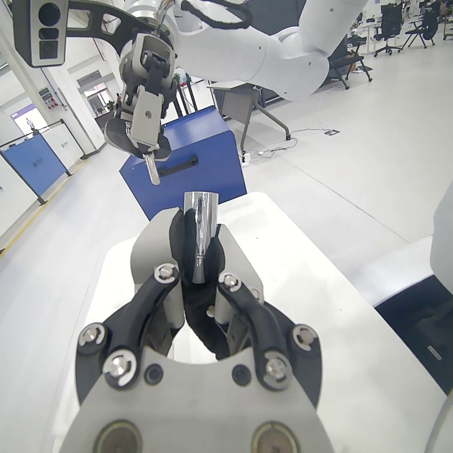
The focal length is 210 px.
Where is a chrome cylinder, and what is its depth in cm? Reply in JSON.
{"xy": [201, 232], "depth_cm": 12.0}
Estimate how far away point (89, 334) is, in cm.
6.8
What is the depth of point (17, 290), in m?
1.867
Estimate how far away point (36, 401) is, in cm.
100.5
